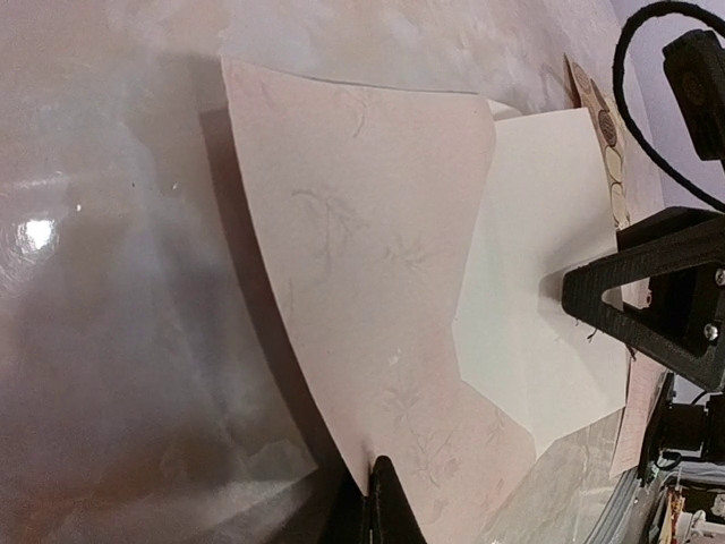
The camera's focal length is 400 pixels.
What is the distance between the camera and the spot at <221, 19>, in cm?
The spot at <221, 19> sits about 7.6 cm away.
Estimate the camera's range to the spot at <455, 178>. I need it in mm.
The depth is 122 mm.
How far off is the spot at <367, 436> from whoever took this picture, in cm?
Roughly 9.6 cm from the viewpoint.
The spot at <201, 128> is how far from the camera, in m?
Roughly 0.074 m from the viewpoint.
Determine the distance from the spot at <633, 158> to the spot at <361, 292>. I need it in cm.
Roughly 37.9 cm in a straight line.
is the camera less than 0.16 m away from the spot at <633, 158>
No.
